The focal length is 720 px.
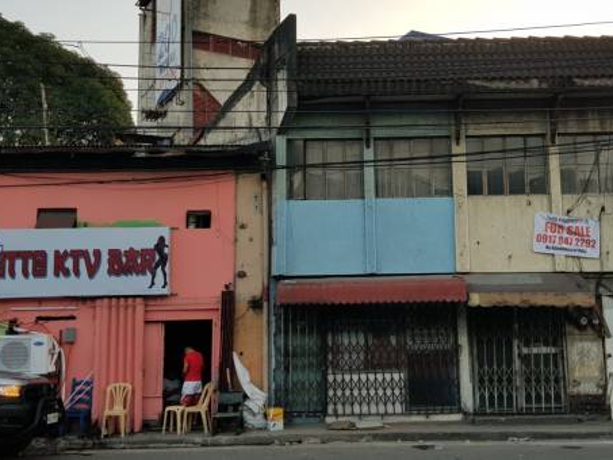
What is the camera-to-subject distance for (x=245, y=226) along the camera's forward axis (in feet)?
48.1

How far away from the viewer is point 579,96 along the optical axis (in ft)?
48.2

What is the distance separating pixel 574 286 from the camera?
13628 millimetres

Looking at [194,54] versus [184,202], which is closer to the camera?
[184,202]

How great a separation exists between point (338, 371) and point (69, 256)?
5762 mm

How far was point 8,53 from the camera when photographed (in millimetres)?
31353

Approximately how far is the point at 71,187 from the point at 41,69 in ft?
63.2

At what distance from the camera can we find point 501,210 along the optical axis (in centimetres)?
1457

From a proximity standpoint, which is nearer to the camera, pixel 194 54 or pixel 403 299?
pixel 403 299

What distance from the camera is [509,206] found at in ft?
47.9

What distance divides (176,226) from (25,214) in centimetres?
304

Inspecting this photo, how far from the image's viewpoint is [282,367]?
46.7 ft

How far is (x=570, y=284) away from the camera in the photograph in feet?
45.0

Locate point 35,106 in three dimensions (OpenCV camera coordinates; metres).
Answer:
(-11.56, -5.30, 31.21)

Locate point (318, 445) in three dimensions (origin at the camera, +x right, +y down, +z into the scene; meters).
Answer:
(0.21, 3.63, 12.06)

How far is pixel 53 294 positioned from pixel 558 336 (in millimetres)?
10053

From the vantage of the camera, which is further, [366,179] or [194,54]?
[194,54]

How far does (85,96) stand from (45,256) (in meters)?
20.0

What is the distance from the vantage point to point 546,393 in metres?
14.1

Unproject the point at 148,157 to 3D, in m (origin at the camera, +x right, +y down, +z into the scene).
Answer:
(-3.19, -1.46, 14.63)

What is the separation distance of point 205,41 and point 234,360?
14774 mm
